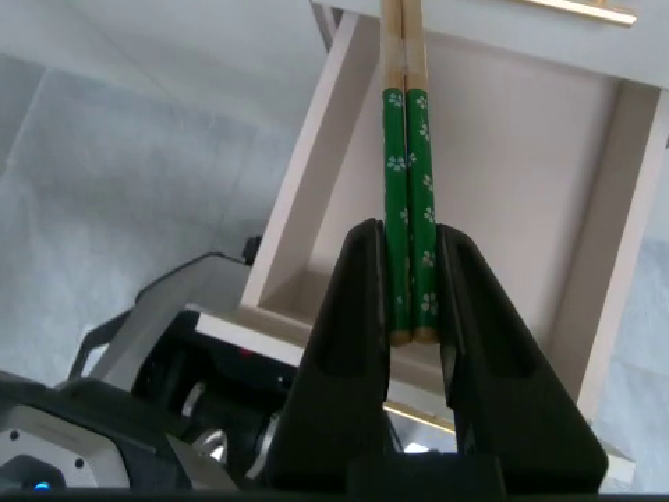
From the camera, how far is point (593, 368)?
Approximately 418 millimeters
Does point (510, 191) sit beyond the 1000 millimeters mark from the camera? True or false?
False
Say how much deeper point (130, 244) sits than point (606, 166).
Approximately 546 millimeters
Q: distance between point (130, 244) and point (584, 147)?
Approximately 944 millimeters
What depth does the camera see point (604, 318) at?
Approximately 427 millimeters
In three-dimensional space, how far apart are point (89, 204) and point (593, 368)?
Approximately 1086 millimeters
